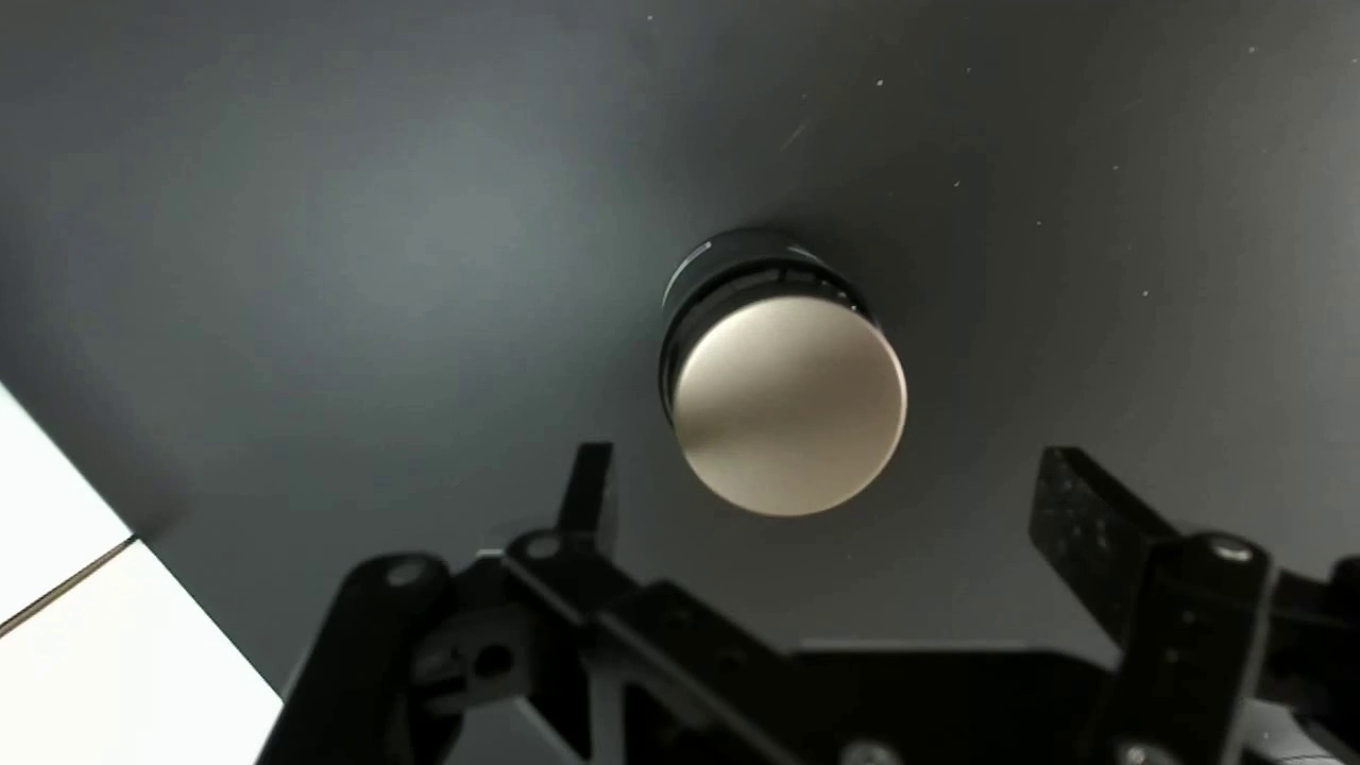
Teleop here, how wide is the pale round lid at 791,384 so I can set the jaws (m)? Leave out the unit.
0.053
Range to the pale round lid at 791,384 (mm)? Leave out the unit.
177
